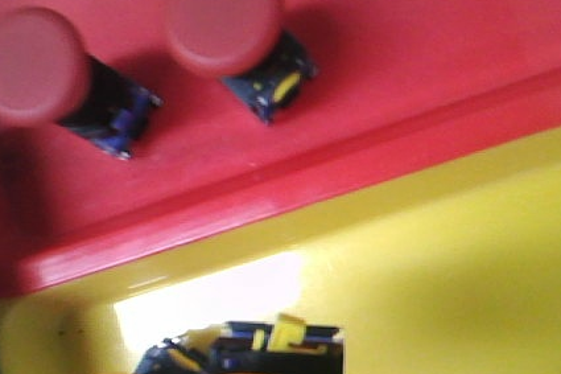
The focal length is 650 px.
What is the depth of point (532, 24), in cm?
24.8
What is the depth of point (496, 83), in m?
0.25
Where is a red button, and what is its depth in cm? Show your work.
Position in the image: (223, 11)
Edge pixels: (165, 17), (280, 17)
Size in pixels = 280 − 165 = 115 px
Real size ≈ 3.5 cm
Depth = focal length × real size / size in pixels = 650 × 3.5 / 115 = 19.8 cm
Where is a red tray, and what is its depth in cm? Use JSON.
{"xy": [449, 58], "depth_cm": 25.4}
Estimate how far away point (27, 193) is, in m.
0.29
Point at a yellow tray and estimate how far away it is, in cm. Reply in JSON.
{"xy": [490, 282], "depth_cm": 25.0}
